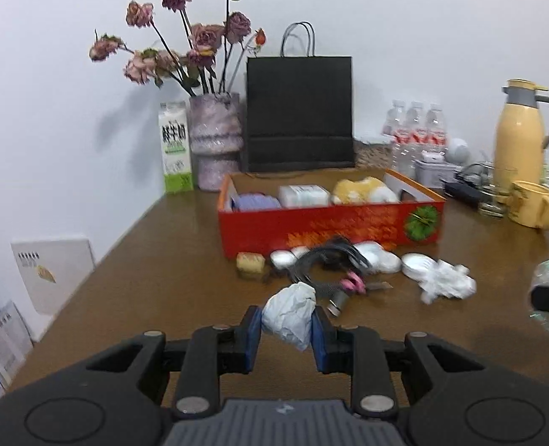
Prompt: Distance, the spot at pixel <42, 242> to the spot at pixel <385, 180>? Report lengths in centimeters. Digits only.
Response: 115.4

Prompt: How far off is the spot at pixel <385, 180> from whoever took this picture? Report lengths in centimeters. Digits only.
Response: 62.8

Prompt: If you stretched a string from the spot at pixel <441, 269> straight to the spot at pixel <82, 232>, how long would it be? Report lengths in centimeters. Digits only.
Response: 104.6

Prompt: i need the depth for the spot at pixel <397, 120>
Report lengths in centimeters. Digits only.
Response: 79.5

